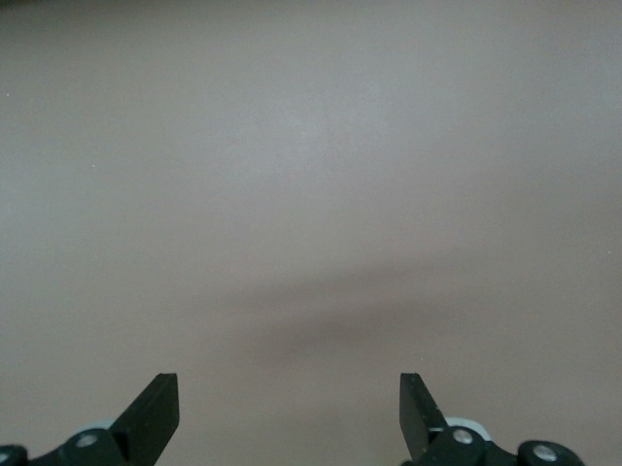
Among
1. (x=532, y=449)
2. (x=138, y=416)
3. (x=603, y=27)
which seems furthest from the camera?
(x=603, y=27)

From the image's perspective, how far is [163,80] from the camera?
58.1 cm

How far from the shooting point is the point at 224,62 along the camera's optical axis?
57.6 cm

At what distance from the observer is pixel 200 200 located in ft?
1.983

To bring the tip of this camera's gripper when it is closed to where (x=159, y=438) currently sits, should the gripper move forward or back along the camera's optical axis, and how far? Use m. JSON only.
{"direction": "back", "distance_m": 0.029}

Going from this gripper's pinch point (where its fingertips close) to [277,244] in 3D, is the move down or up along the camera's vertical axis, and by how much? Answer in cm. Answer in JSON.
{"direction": "up", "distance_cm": 5.1}

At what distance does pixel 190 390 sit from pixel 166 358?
0.070 m

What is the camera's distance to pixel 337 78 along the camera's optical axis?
1.883ft

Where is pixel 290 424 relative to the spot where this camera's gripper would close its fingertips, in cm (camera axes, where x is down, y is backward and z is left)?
(26.3, -48.5, 3.1)

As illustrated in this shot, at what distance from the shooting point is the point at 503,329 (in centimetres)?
61.8

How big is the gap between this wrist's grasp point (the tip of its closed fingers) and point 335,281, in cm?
45.4

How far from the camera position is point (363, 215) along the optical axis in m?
0.600

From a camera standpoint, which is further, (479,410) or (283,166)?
(479,410)

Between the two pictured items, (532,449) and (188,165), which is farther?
(188,165)

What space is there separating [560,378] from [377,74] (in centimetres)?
58.0

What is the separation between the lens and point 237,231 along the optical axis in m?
0.609

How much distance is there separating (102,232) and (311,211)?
34.5cm

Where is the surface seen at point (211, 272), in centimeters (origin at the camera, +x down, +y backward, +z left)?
(5.8, -61.9, 16.9)

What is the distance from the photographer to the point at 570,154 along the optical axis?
579 millimetres

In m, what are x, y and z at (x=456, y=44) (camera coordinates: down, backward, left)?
(-0.291, -0.563, -0.214)

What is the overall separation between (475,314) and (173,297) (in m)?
0.501

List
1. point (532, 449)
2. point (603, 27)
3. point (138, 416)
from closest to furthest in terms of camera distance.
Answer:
point (532, 449)
point (138, 416)
point (603, 27)

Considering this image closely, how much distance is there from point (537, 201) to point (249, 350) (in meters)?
0.527

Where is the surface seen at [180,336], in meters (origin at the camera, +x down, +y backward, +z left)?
(0.168, -0.634, 0.226)

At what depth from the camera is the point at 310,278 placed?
61.6 centimetres

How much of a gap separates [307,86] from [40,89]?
1.380 ft

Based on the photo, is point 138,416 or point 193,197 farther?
point 193,197
